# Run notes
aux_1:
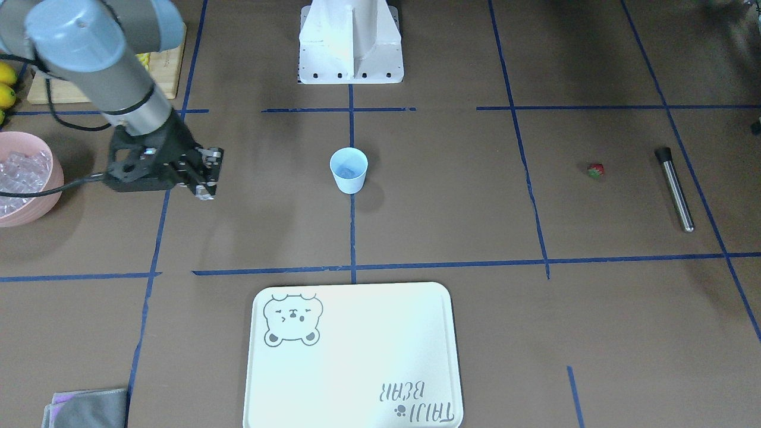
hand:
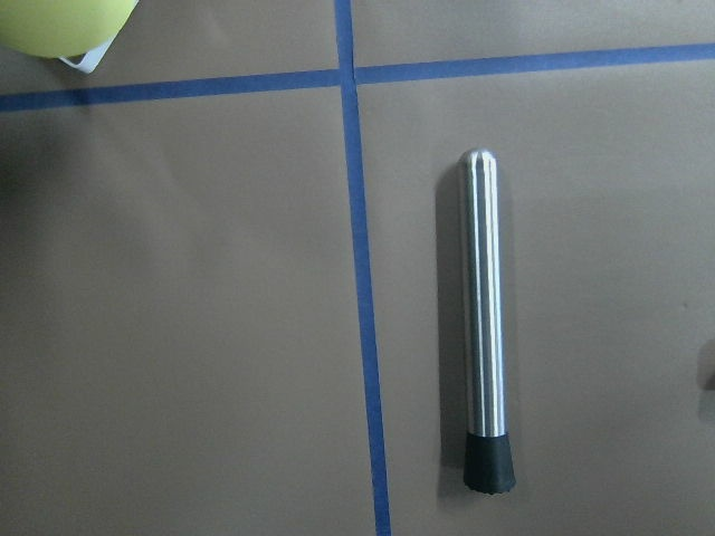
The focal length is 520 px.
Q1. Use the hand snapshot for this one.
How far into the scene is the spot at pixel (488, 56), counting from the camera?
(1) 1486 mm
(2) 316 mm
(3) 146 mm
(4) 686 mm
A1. 2

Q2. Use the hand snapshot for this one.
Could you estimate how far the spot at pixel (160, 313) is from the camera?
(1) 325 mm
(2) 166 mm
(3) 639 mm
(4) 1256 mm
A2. 1

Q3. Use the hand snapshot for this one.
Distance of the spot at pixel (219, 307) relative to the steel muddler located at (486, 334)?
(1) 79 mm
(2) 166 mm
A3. 2

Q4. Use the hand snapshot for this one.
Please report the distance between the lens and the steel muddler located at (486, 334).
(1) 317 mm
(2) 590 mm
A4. 1

